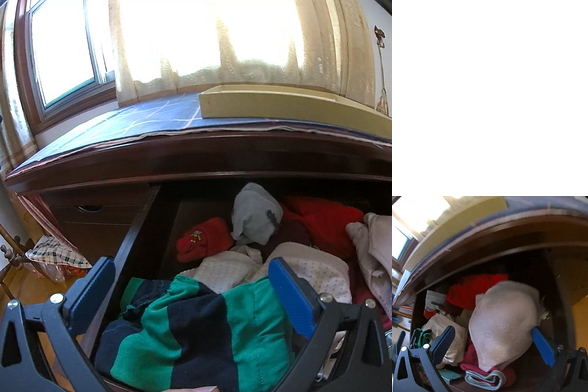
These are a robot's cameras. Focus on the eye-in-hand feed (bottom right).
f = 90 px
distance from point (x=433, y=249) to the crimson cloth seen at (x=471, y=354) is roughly 8.1 in
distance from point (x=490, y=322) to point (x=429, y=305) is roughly 7.5 in
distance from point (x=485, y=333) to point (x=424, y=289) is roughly 7.4 in
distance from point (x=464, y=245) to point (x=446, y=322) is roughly 6.2 in
